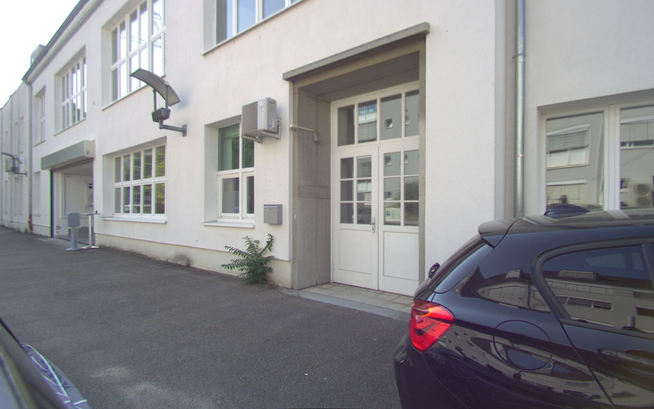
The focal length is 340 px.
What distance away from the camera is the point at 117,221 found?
10816mm

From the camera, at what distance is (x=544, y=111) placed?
4090mm

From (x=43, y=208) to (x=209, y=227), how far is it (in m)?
15.6

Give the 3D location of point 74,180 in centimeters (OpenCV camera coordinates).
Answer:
(-1243, -112, 1704)

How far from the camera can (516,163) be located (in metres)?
4.02

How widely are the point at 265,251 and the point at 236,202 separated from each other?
1.74m

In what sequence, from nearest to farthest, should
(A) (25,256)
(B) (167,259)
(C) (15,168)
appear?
(B) (167,259) < (A) (25,256) < (C) (15,168)

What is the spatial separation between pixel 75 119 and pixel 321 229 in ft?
46.0

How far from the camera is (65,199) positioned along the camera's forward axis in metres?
16.8

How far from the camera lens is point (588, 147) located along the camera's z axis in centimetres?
692

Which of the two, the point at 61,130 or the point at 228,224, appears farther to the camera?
the point at 61,130

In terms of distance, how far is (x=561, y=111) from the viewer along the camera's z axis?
4072 mm

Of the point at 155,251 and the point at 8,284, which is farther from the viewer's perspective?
the point at 155,251

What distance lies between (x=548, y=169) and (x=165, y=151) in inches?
368

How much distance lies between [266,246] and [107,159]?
8.96m

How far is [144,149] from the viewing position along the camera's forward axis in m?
10.2

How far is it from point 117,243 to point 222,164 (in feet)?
18.2

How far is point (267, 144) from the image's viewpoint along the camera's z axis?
6046 mm

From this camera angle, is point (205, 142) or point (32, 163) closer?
point (205, 142)

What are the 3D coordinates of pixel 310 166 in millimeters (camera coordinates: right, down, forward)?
(-199, -607, 5844)

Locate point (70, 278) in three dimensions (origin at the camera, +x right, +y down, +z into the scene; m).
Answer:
(-4.98, 1.46, 6.73)

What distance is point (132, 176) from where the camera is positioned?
13.2m

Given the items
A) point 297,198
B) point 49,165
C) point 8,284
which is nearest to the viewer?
point 297,198
